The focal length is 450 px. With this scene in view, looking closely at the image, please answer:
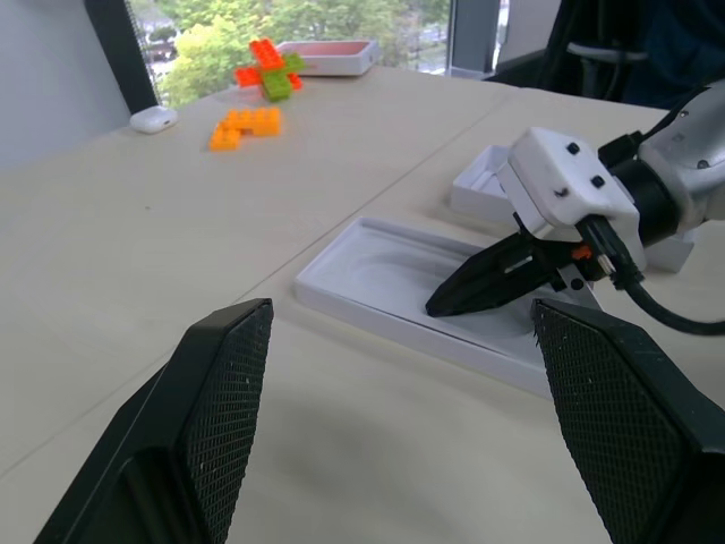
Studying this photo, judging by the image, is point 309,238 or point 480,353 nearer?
point 480,353

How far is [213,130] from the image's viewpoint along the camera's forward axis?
0.523 m

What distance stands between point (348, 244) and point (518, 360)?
156 mm

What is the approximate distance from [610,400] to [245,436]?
63 mm

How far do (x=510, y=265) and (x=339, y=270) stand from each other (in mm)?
119

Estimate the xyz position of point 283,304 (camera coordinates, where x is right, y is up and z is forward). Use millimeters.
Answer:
(-53, -17, 289)

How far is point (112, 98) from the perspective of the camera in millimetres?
750

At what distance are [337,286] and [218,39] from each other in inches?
30.40

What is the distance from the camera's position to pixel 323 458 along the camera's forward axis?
0.673ft

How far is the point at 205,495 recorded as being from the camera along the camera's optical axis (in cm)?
6.4

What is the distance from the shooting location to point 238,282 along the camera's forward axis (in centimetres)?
30.7

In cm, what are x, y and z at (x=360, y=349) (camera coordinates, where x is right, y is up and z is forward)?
(-0.3, -4.1, 25.6)

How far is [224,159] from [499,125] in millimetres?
309

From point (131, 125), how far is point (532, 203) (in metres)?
0.506

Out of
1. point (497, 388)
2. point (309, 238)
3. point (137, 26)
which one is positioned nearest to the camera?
point (497, 388)

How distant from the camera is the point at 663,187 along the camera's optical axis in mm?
207

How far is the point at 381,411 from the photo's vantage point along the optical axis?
0.225 meters

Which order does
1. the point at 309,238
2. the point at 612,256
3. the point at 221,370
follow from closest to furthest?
the point at 221,370
the point at 612,256
the point at 309,238

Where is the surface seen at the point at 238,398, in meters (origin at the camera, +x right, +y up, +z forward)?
(-0.022, -0.021, 0.078)

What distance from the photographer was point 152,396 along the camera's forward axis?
0.064 meters

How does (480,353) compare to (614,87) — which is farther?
(614,87)

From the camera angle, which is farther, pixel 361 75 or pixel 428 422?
pixel 361 75

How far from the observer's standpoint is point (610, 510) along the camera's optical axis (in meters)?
0.072
